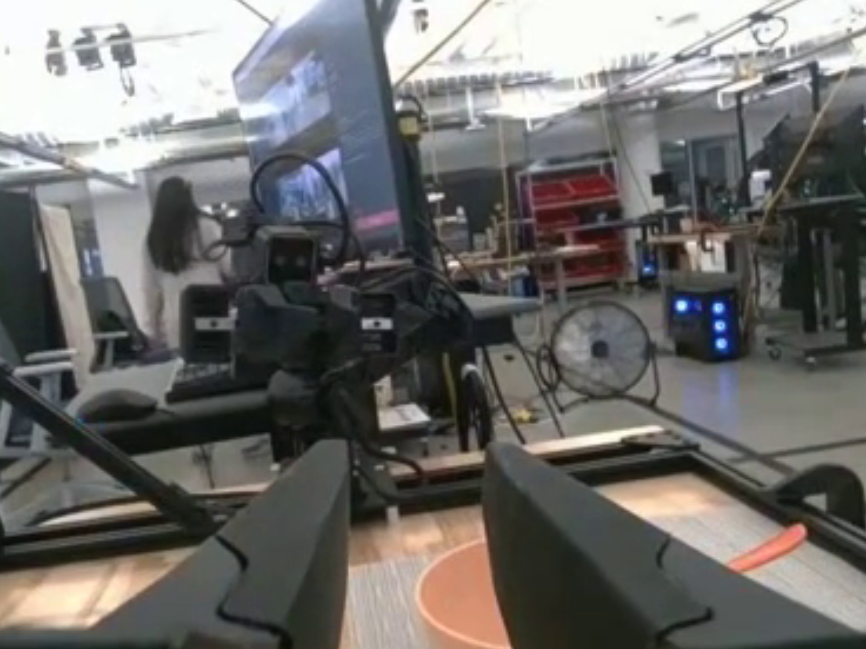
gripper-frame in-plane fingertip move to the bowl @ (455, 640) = Right: 4.4 centimeters and down: 21.3 centimeters.
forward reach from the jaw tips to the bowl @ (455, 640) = 20.1 centimeters.
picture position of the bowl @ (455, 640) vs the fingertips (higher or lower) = Lower.
